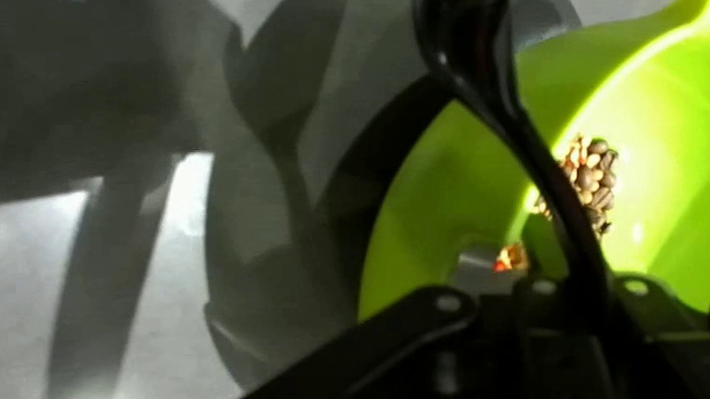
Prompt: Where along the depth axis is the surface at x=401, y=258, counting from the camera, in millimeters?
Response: 179 millimeters.

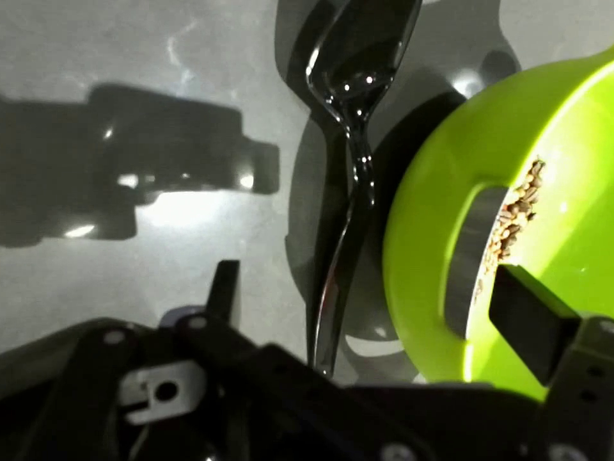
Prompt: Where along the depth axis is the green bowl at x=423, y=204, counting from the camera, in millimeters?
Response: 193 millimeters.

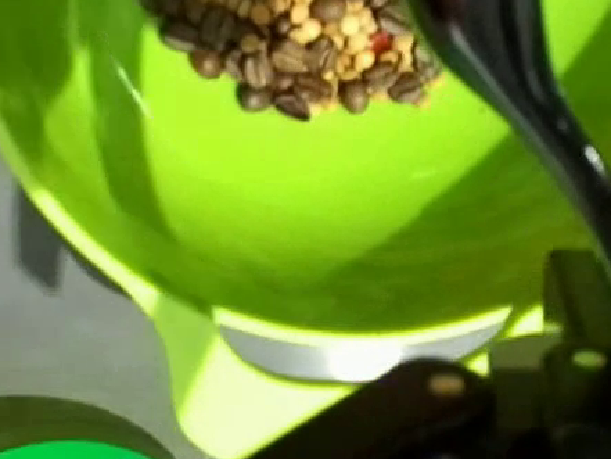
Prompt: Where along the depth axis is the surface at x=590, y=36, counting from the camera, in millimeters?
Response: 275 millimeters.

